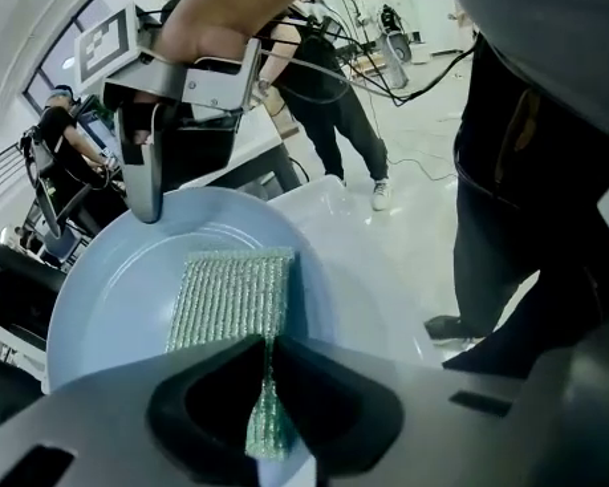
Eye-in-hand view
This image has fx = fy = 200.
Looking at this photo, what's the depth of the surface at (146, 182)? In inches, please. 5.2 in
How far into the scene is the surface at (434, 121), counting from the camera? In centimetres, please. 169.1 cm
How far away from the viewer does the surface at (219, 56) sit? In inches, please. 4.3 in
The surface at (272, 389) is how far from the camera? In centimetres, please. 10.6 cm
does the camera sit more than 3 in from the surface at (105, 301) yes
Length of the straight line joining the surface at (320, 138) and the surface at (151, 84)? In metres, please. 1.249 m
